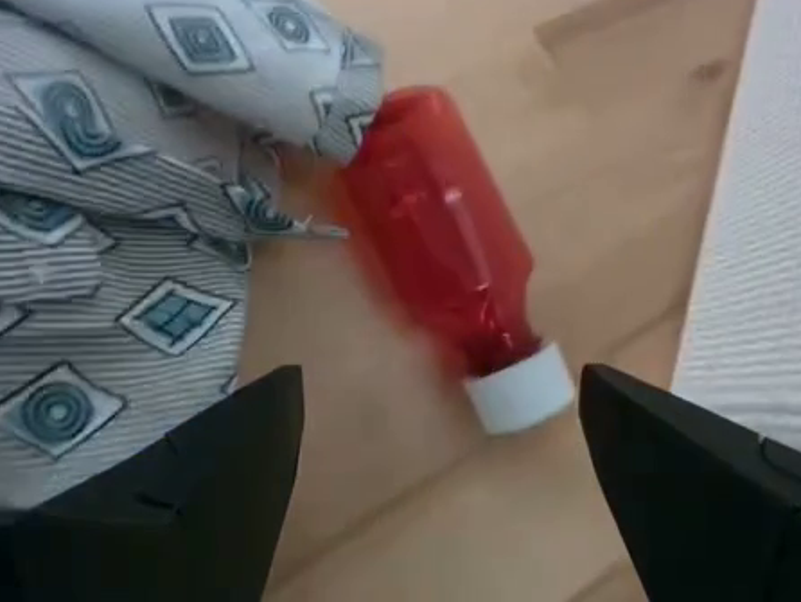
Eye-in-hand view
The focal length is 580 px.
Tell me whether the patterned cloth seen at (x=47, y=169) is left or right of the end effector. Tell me briefly.
Left, no doubt.
In gripper-forward terms, how far away is the red bottle from the tips? A rough figure will do. Tell me briefly.
About 3 in, forward only.
For pointing straight at the patterned cloth, is the needed shift up or down in the camera frame? Use a full sentence.
It has to go up to point at the patterned cloth.
